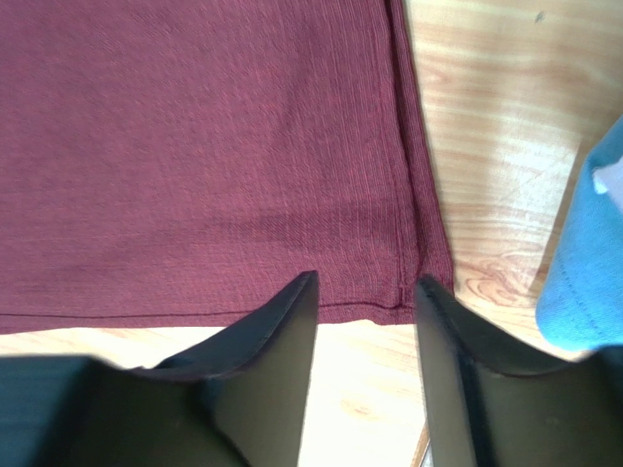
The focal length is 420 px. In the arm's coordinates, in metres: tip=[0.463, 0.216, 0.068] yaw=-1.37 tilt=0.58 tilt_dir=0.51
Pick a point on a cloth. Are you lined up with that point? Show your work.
Cloth: pixel (193, 154)
Going straight down, the gripper lands at: (386, 234)
Offset right in the image ≈ -0.094 m
Offset up in the image ≈ 0.036 m
Image right, in the arm's axes = (cos(yaw), sin(yaw)) = (cos(-1.37), sin(-1.37)) = (0.199, -0.980)
Image up, in the arm's axes = (-sin(yaw), cos(yaw)) = (0.980, 0.199)
Move = offset right × image right + offset up × image up = -0.094 × (0.199, -0.980) + 0.036 × (0.980, 0.199) = (0.017, 0.099) m
Target = tip + move = (0.463, 0.216) + (0.017, 0.099) = (0.480, 0.315) m
Length of the move = √(0.017² + 0.099²) = 0.100 m
Lined up (within 0.02 m)? 0.100 ≥ 0.02, so no
